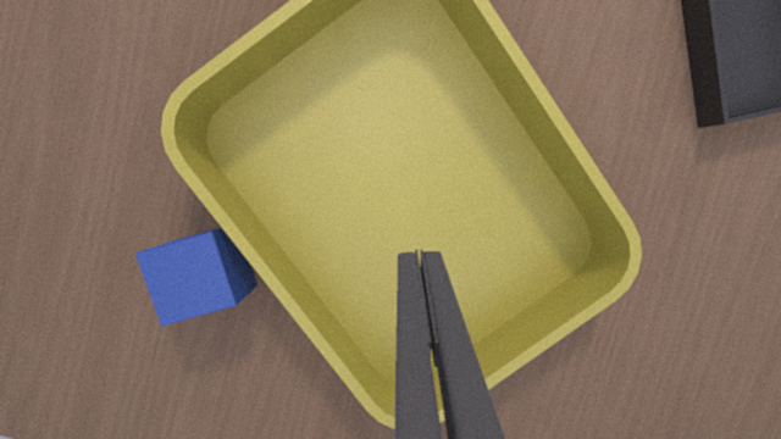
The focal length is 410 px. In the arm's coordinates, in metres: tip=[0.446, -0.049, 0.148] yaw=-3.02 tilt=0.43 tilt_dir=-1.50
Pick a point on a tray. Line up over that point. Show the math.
Tray: pixel (741, 59)
Going straight down, the gripper lands at: (394, 211)
Error right in the picture ≈ 0.277 m
Error up in the picture ≈ 0.107 m
Picture right, in the arm's axes = (cos(yaw), sin(yaw)) = (cos(-3.02), sin(-3.02)) = (-0.993, -0.121)
Picture up, in the arm's axes = (-sin(yaw), cos(yaw)) = (0.121, -0.993)
Move = error right * picture right + error up * picture up = 0.277 * (-0.993, -0.121) + 0.107 * (0.121, -0.993) = (-0.262, -0.140) m
Goal = tip + move = (0.446, -0.049) + (-0.262, -0.140) = (0.184, -0.189) m
Distance to move = sqrt((-0.262)^2 + (-0.140)^2) = 0.297 m
Lined up already (within 0.02 m)? 0.297 >= 0.02, so no
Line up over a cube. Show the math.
Cube: pixel (195, 276)
Going straight down, the gripper lands at: (394, 211)
Error right in the picture ≈ -0.137 m
Error up in the picture ≈ -0.032 m
Picture right, in the arm's axes = (cos(yaw), sin(yaw)) = (cos(-3.02), sin(-3.02)) = (-0.993, -0.121)
Picture up, in the arm's axes = (-sin(yaw), cos(yaw)) = (0.121, -0.993)
Move = error right * picture right + error up * picture up = -0.137 * (-0.993, -0.121) + (-0.032) * (0.121, -0.993) = (0.132, 0.048) m
Goal = tip + move = (0.446, -0.049) + (0.132, 0.048) = (0.578, -0.001) m
Distance to move = sqrt(0.132^2 + 0.048^2) = 0.140 m
Lined up already (within 0.02 m)? 0.140 >= 0.02, so no
